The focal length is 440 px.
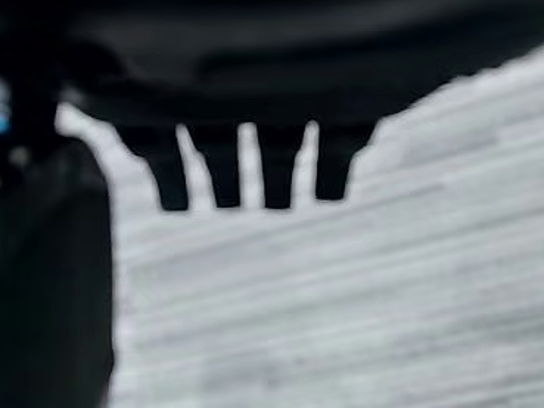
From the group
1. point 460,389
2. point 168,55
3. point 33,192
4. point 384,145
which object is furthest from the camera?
point 384,145

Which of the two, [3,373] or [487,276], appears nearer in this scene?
[3,373]

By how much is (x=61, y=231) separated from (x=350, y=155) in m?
0.07

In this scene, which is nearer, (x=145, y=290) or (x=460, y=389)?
(x=460, y=389)

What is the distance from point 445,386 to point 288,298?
22.2cm

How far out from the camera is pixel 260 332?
24.21 inches

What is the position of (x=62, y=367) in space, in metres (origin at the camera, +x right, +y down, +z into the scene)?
(-0.046, 0.036, 0.097)

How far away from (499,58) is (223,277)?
624 mm

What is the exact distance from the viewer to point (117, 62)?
6.1cm

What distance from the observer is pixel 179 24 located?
53mm

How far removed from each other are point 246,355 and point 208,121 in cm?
57.3

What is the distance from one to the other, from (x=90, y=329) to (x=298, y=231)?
1.838 feet

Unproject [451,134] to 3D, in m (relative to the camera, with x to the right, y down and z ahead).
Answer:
(0.257, -0.099, 0.645)

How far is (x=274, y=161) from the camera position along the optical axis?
120 mm

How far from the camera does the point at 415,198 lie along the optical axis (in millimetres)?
623

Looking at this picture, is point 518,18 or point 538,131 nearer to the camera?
point 518,18

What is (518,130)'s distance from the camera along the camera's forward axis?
24.38 inches

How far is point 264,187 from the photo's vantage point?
0.14m

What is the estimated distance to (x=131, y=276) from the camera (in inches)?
28.24

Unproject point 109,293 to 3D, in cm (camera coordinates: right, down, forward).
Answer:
(-4.1, 2.3, 11.2)

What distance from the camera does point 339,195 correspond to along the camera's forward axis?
143mm

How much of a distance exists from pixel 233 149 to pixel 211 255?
588mm

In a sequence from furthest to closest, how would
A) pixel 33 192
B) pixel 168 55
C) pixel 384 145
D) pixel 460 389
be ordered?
1. pixel 384 145
2. pixel 460 389
3. pixel 33 192
4. pixel 168 55
